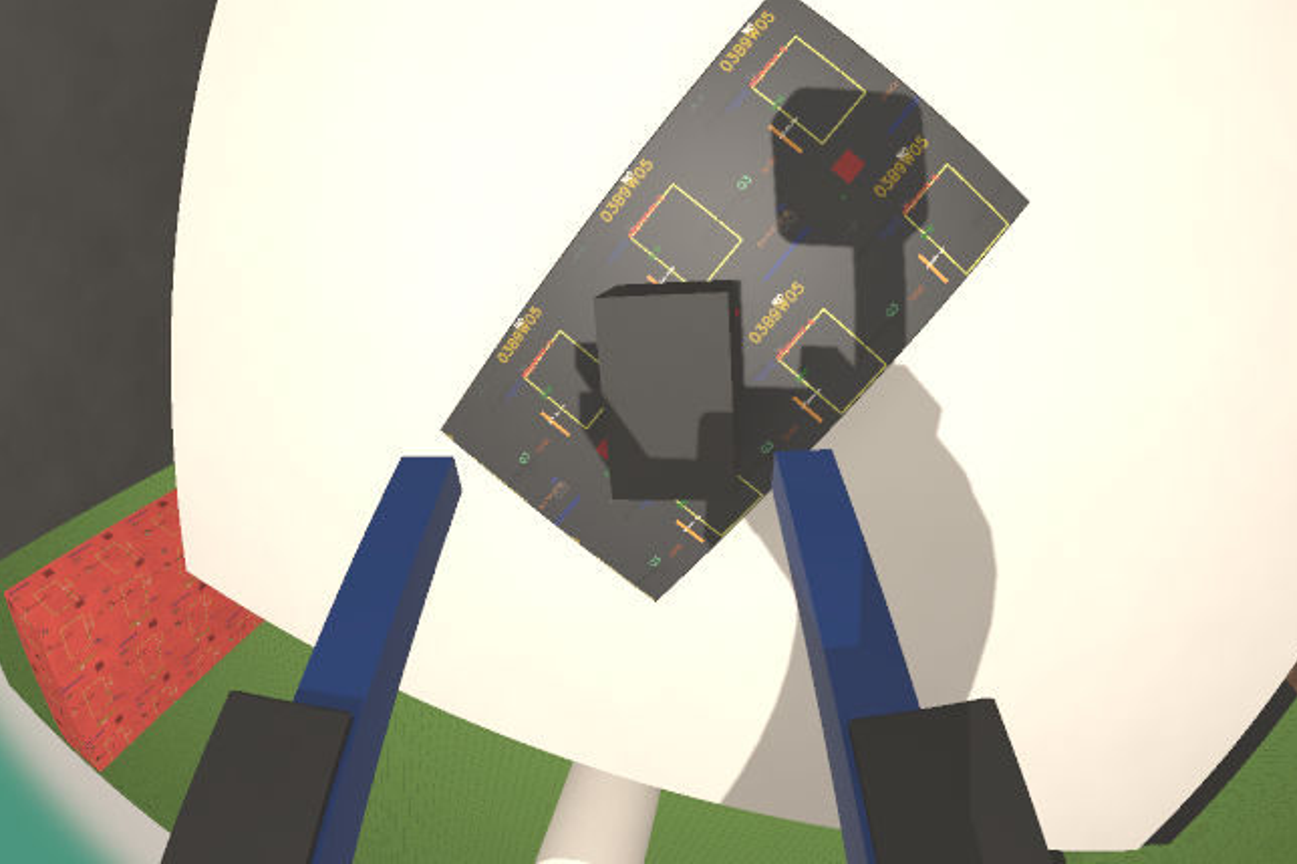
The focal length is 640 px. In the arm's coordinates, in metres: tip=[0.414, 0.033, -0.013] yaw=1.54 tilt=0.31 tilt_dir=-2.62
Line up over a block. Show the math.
Block: pixel (669, 389)
Spot straight below the gripper: (670, 372)
Offset right in the picture: about 0.000 m
Offset up in the picture: about -0.006 m
Picture right, in the arm's axes = (cos(yaw), sin(yaw)) = (cos(1.54), sin(1.54)) = (0.031, 1.000)
Picture up, in the arm's axes = (-sin(yaw), cos(yaw)) = (-1.000, 0.031)
Move = offset right * picture right + offset up * picture up = 0.000 * (0.031, 1.000) + (-0.006) * (-1.000, 0.031) = (0.006, 0.000) m
Target = tip + move = (0.414, 0.033) + (0.006, 0.000) = (0.420, 0.033) m
Distance to move = sqrt(0.006^2 + 0.000^2) = 0.006 m
Lined up to begin with (within 0.02 m)? 0.006 < 0.02, so yes
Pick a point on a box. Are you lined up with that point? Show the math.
Box: pixel (800, 246)
Spot straight below the gripper: (670, 372)
Offset right in the picture: about 0.043 m
Offset up in the picture: about 0.038 m
Picture right, in the arm's axes = (cos(yaw), sin(yaw)) = (cos(1.54), sin(1.54)) = (0.031, 1.000)
Picture up, in the arm's axes = (-sin(yaw), cos(yaw)) = (-1.000, 0.031)
Move = offset right * picture right + offset up * picture up = 0.043 * (0.031, 1.000) + 0.038 * (-1.000, 0.031) = (-0.037, 0.044) m
Target = tip + move = (0.414, 0.033) + (-0.037, 0.044) = (0.377, 0.077) m
Distance to move = sqrt((-0.037)^2 + 0.044^2) = 0.057 m
Lined up (within 0.02 m)? 0.057 >= 0.02, so no
